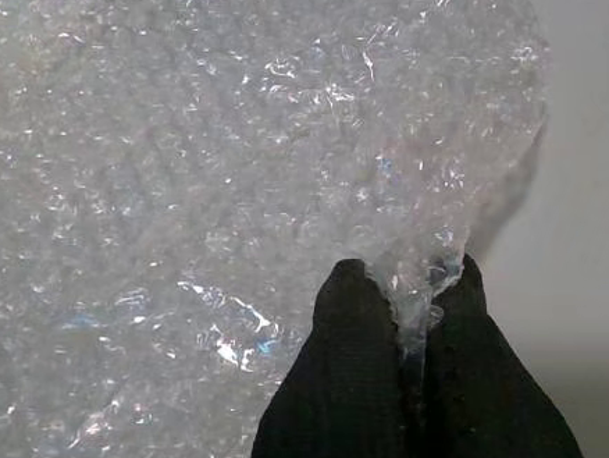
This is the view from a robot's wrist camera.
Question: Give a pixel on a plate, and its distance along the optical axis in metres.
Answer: There isn't a plate in this view.

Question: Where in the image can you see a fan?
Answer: This image doesn't seem to have a fan in it.

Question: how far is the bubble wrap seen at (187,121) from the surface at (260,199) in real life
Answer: 0.026m or so.

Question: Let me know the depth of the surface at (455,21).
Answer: 0.123m or so.

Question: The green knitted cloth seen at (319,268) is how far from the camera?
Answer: I can't tell, because I don't see any green knitted cloth.

